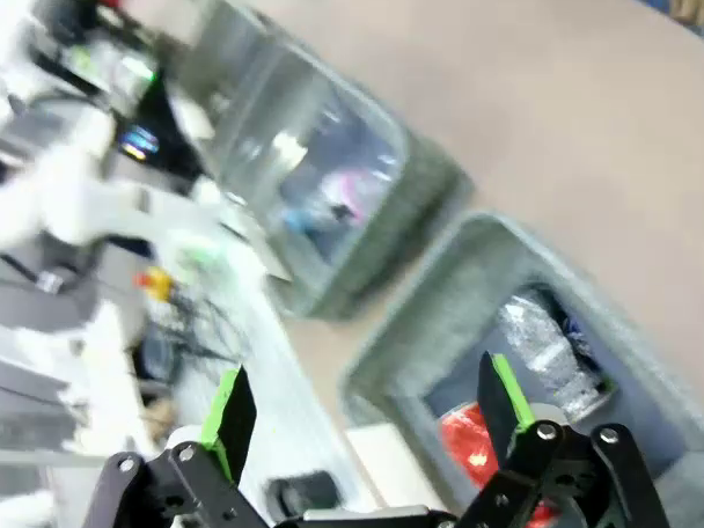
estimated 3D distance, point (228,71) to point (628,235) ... 79 centimeters
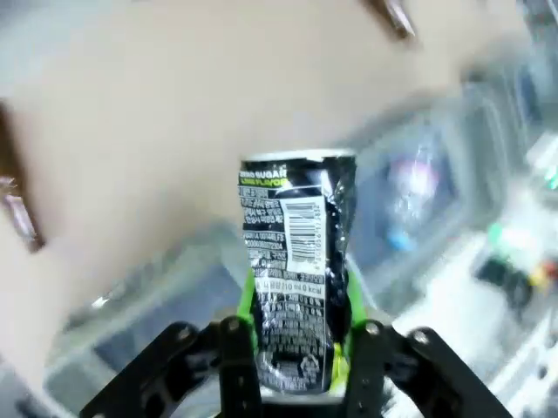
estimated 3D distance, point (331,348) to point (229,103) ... 31 centimeters
